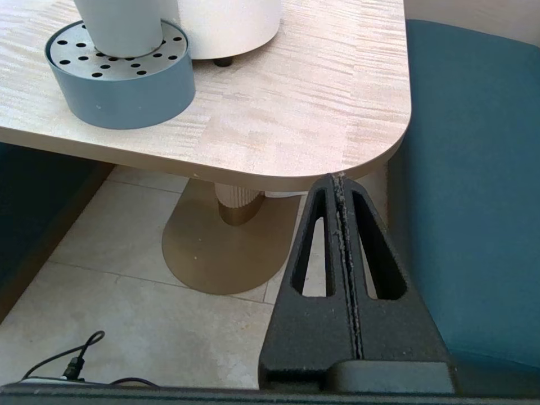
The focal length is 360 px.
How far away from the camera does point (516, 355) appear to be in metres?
0.500

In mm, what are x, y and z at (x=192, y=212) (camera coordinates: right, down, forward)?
(-245, 31, 1177)

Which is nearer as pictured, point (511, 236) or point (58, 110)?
point (58, 110)

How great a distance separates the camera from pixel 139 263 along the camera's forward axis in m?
1.061

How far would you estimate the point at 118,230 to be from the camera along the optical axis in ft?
3.722

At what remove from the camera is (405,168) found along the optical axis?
792mm

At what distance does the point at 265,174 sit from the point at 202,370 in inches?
28.79

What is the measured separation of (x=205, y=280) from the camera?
1.027 m

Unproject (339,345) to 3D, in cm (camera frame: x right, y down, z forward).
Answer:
(1.4, 2.8, 7.0)

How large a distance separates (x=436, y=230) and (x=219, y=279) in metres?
0.619

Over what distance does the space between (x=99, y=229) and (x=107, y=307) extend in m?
0.263

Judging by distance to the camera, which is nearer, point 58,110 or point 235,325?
point 58,110

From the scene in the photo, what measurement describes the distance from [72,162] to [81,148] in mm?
834

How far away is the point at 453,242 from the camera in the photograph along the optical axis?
61.7 centimetres

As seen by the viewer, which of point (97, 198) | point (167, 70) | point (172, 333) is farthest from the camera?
point (97, 198)

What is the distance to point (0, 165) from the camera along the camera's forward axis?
82.1 cm

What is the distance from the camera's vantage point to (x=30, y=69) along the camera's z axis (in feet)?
1.314
